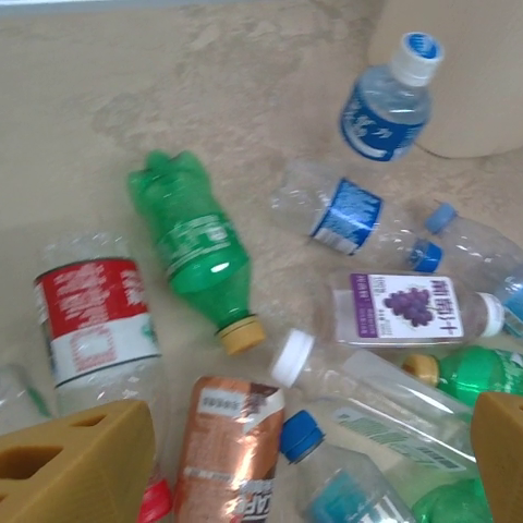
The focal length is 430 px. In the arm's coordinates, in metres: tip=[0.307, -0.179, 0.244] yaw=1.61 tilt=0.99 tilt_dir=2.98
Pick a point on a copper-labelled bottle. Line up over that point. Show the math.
Copper-labelled bottle: pixel (228, 447)
Going straight down, the gripper lands at: (219, 459)
Error right in the image ≈ 0.004 m
Error up in the image ≈ 0.006 m
Image right, in the arm's axes = (cos(yaw), sin(yaw)) = (cos(1.61), sin(1.61)) = (-0.039, 0.999)
Image up, in the arm's axes = (-sin(yaw), cos(yaw)) = (-0.999, -0.039)
Move = error right · image right + error up · image up = 0.004 · (-0.039, 0.999) + 0.006 · (-0.999, -0.039) = (-0.006, 0.004) m
Goal = tip + move = (0.307, -0.179) + (-0.006, 0.004) = (0.301, -0.175) m
Distance to move = √((-0.006)² + 0.004²) = 0.007 m
Lined up already (within 0.02 m)? 0.007 < 0.02, so yes
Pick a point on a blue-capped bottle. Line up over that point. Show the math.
Blue-capped bottle: pixel (337, 490)
Going straight down, the gripper lands at: (219, 459)
Error right in the image ≈ 0.076 m
Error up in the image ≈ -0.015 m
Image right, in the arm's axes = (cos(yaw), sin(yaw)) = (cos(1.61), sin(1.61)) = (-0.039, 0.999)
Image up, in the arm's axes = (-sin(yaw), cos(yaw)) = (-0.999, -0.039)
Move = error right · image right + error up · image up = 0.076 · (-0.039, 0.999) + (-0.015) · (-0.999, -0.039) = (0.012, 0.077) m
Goal = tip + move = (0.307, -0.179) + (0.012, 0.077) = (0.319, -0.102) m
Distance to move = √(0.012² + 0.077²) = 0.078 m
Lined up already (within 0.02 m)? 0.078 ≥ 0.02, so no
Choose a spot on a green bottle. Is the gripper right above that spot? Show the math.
Green bottle: pixel (195, 245)
Going straight down, the gripper lands at: (219, 459)
Error right in the image ≈ -0.030 m
Error up in the image ≈ 0.129 m
Image right, in the arm's axes = (cos(yaw), sin(yaw)) = (cos(1.61), sin(1.61)) = (-0.039, 0.999)
Image up, in the arm's axes = (-sin(yaw), cos(yaw)) = (-0.999, -0.039)
Move = error right · image right + error up · image up = -0.030 · (-0.039, 0.999) + 0.129 · (-0.999, -0.039) = (-0.128, -0.035) m
Goal = tip + move = (0.307, -0.179) + (-0.128, -0.035) = (0.179, -0.214) m
Distance to move = √((-0.128)² + (-0.035)²) = 0.133 m
Lined up (within 0.02 m)? 0.133 ≥ 0.02, so no
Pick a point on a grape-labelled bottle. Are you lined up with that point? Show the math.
Grape-labelled bottle: pixel (413, 308)
Going straight down, the gripper lands at: (219, 459)
Error right in the image ≈ 0.144 m
Error up in the image ≈ 0.114 m
Image right, in the arm's axes = (cos(yaw), sin(yaw)) = (cos(1.61), sin(1.61)) = (-0.039, 0.999)
Image up, in the arm's axes = (-sin(yaw), cos(yaw)) = (-0.999, -0.039)
Move = error right · image right + error up · image up = 0.144 · (-0.039, 0.999) + 0.114 · (-0.999, -0.039) = (-0.120, 0.139) m
Goal = tip + move = (0.307, -0.179) + (-0.120, 0.139) = (0.187, -0.040) m
Distance to move = √((-0.120)² + 0.139²) = 0.184 m
Lined up (within 0.02 m)? 0.184 ≥ 0.02, so no
